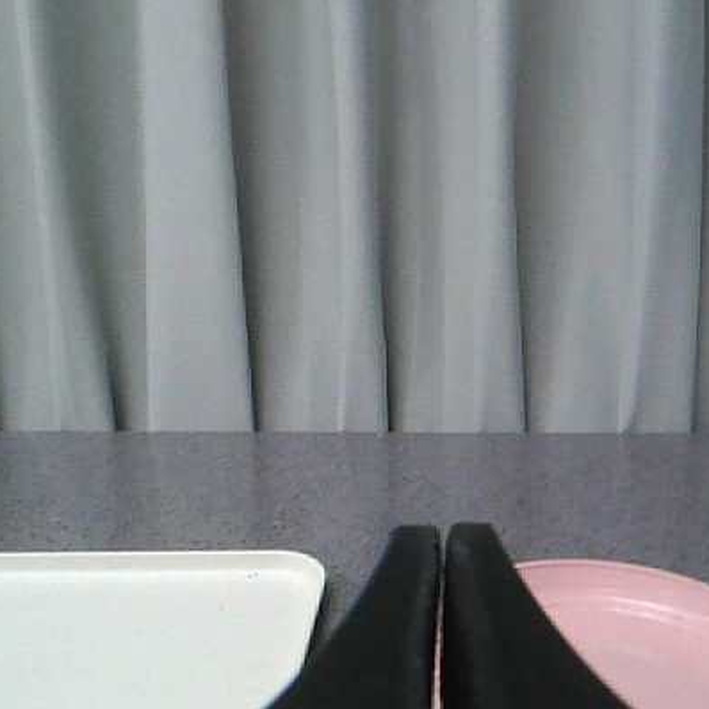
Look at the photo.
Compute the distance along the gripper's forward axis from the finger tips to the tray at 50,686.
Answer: approximately 248 mm
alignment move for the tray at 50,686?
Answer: left 185 mm and down 225 mm
